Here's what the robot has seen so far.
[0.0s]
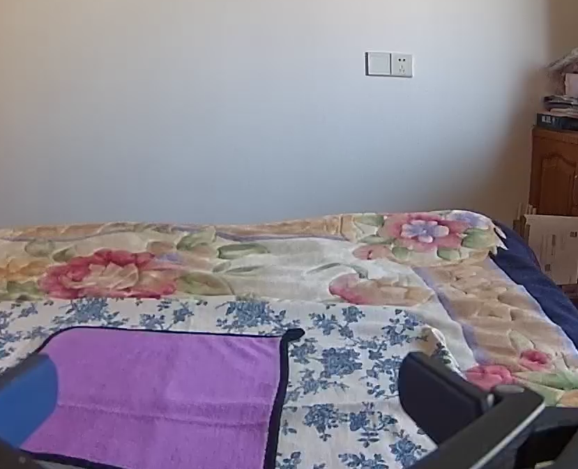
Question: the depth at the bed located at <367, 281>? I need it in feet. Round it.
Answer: 3ft.

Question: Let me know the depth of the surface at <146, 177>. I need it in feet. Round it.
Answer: 6ft.

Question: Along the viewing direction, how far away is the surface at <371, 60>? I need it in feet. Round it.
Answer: 6ft.

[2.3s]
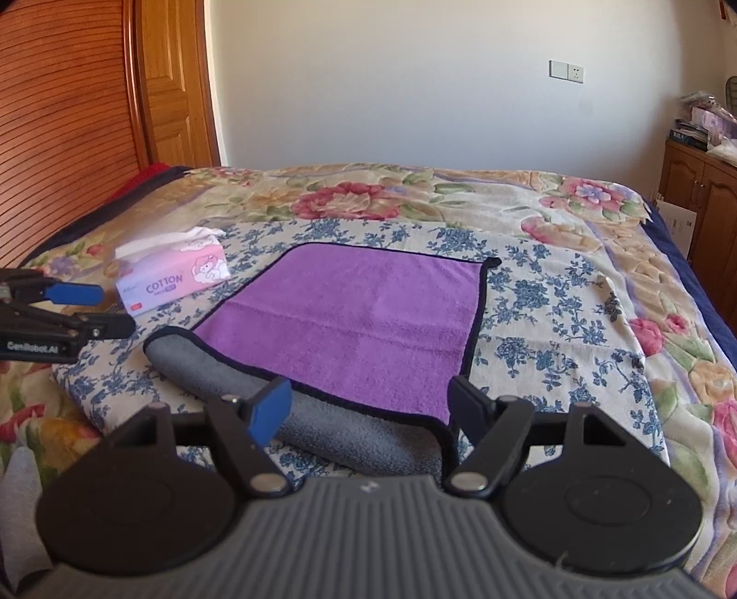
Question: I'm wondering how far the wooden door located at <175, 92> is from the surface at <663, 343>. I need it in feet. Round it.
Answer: 7ft.

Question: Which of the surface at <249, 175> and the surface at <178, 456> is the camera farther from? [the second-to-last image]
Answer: The surface at <249, 175>.

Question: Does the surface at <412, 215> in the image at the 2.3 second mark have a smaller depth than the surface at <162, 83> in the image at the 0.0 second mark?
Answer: Yep.

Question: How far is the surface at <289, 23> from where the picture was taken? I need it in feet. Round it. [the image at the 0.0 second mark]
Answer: 6ft.

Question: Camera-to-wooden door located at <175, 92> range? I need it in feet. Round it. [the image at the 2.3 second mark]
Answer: 4ft.

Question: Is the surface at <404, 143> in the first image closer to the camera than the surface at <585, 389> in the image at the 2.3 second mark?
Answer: Nope.

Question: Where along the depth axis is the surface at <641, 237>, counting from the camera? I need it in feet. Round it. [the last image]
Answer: 2ft.

